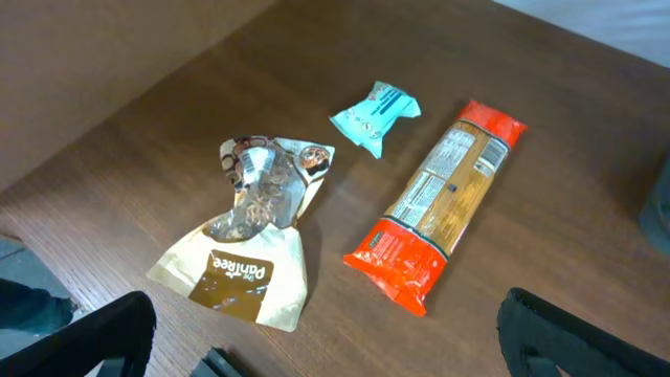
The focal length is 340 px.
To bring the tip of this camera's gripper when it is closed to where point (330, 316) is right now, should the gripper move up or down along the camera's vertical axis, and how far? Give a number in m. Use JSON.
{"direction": "down", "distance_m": 0.099}

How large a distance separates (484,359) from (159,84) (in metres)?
0.568

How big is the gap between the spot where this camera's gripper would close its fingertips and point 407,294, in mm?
273

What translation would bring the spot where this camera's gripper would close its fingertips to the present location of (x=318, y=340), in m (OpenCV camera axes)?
(-0.017, 0.119, 0.247)

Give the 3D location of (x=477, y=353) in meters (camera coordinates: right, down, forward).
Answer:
(0.142, 0.165, 0.338)

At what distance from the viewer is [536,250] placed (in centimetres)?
39.4

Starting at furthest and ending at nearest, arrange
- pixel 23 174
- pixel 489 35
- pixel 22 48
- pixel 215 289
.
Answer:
pixel 489 35 > pixel 23 174 > pixel 22 48 > pixel 215 289

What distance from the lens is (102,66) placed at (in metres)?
0.446

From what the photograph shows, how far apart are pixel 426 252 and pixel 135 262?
322 millimetres

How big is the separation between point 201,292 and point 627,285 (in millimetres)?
457

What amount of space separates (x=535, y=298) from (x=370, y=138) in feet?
1.168

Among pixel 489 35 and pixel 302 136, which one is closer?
pixel 302 136

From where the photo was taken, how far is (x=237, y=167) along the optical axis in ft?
1.303

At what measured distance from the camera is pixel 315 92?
0.518 meters

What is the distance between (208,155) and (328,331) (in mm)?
273

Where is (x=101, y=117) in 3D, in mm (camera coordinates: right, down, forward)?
(-335, -102, 480)

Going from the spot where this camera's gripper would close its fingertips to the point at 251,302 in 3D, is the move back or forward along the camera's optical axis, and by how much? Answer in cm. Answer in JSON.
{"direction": "forward", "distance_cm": 24.4}

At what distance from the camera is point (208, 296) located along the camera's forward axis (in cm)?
32.8

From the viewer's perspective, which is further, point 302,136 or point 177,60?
point 177,60

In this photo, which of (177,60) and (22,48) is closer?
(22,48)

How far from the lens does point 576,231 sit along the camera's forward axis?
1.334ft

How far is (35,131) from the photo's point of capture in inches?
16.57

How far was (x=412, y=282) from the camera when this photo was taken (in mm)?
345

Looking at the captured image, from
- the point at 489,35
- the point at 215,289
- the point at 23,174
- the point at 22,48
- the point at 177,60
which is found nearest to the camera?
the point at 215,289

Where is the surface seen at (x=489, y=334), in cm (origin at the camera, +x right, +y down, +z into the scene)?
(15.8, 15.0, 34.8)

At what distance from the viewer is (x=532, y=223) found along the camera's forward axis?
412 millimetres

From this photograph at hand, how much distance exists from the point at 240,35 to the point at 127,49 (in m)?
0.189
